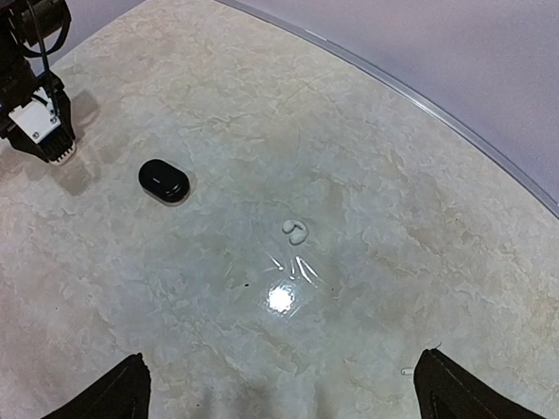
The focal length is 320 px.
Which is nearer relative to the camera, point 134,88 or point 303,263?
point 303,263

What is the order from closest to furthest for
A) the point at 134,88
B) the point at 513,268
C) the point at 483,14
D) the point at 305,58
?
the point at 483,14
the point at 513,268
the point at 134,88
the point at 305,58

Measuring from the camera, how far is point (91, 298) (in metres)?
0.308

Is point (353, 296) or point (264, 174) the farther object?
point (264, 174)

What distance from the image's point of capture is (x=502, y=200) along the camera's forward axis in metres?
0.375

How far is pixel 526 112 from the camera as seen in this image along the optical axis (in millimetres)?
346

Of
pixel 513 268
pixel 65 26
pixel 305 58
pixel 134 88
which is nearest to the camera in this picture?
pixel 65 26

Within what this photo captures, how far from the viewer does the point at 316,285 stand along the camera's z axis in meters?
0.326

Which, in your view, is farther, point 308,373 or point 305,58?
point 305,58

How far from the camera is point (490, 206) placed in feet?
1.216

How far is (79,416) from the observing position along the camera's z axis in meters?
0.055

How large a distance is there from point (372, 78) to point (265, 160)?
0.733 feet

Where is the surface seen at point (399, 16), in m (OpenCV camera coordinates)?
(0.171, -0.274, 0.381)

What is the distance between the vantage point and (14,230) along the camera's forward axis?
0.334 metres

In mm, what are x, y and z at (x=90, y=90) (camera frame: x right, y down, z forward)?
(-302, -191, 431)

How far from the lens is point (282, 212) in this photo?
35.8 centimetres

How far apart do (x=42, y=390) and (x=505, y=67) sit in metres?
0.696

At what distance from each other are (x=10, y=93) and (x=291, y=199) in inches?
13.94

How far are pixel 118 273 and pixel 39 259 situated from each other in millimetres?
121

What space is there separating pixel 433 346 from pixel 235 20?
57.9 centimetres

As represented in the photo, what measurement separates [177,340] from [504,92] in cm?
51.3

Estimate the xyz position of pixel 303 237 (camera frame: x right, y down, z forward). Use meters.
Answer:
(0.025, 0.030, 0.343)

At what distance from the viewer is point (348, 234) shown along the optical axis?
0.349 meters
